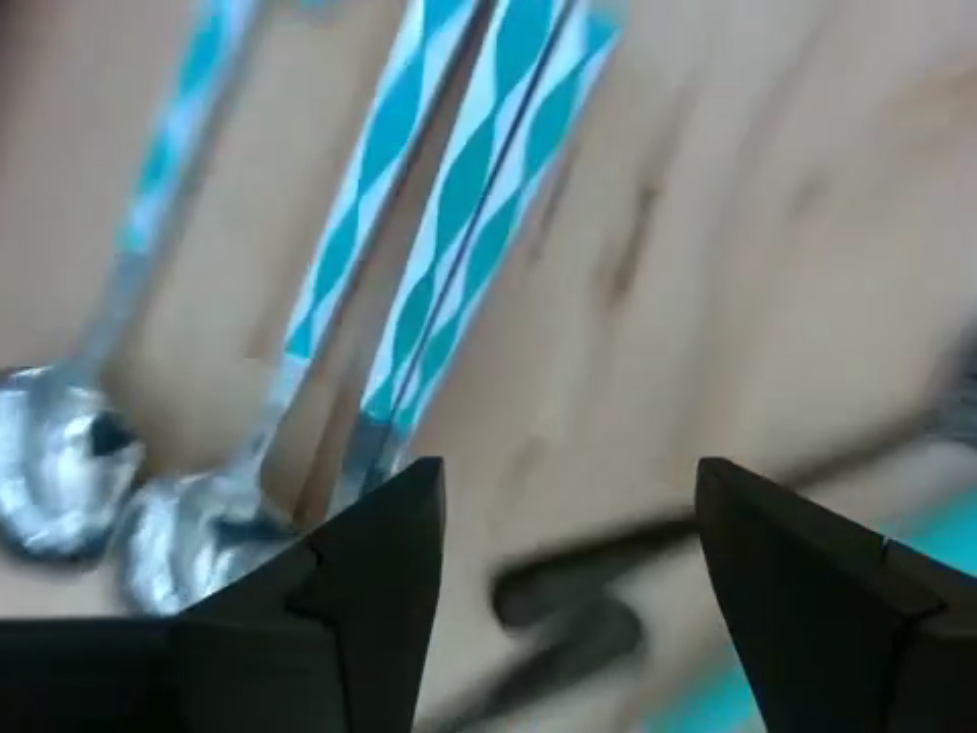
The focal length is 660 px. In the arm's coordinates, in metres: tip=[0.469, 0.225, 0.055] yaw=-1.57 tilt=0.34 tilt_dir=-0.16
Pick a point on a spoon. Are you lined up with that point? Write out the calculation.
Spoon: pixel (49, 457)
Spot straight below the gripper: (546, 453)
Gap right in the picture ≈ -0.106 m
Gap up in the picture ≈ 0.001 m
Picture right, in the arm's axes = (cos(yaw), sin(yaw)) = (cos(-1.57), sin(-1.57)) = (0.001, -1.000)
Picture up, in the arm's axes = (-sin(yaw), cos(yaw)) = (1.000, 0.001)
Move = gap right × picture right + gap up × picture up = -0.106 × (0.001, -1.000) + 0.001 × (1.000, 0.001) = (0.001, 0.106) m
Goal = tip + move = (0.469, 0.225) + (0.001, 0.106) = (0.470, 0.331) m
Length of the move = √(0.001² + 0.106²) = 0.106 m
Lined up (within 0.02 m)? 0.106 ≥ 0.02, so no
